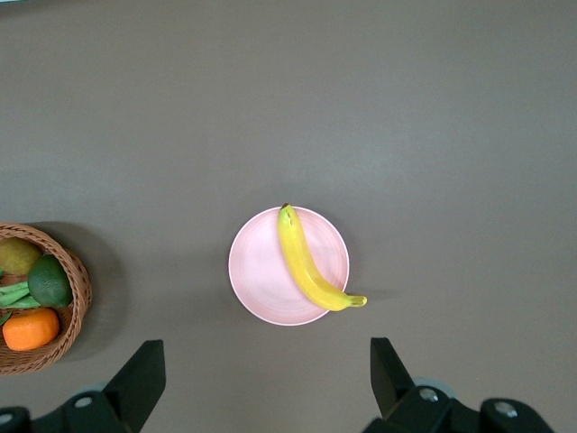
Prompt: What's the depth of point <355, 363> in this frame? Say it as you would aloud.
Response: five hundred ninety-eight millimetres

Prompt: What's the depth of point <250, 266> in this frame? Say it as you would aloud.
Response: five hundred eighty-four millimetres

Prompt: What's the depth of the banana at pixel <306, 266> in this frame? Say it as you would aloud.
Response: five hundred forty-seven millimetres

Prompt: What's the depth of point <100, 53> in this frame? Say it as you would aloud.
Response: five hundred eighty-five millimetres

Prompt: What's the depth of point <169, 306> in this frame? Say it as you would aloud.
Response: six hundred six millimetres

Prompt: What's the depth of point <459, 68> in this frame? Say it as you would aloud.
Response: five hundred sixty millimetres

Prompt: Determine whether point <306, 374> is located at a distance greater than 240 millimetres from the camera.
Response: yes

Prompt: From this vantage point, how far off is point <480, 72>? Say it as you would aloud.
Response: five hundred fifty-nine millimetres

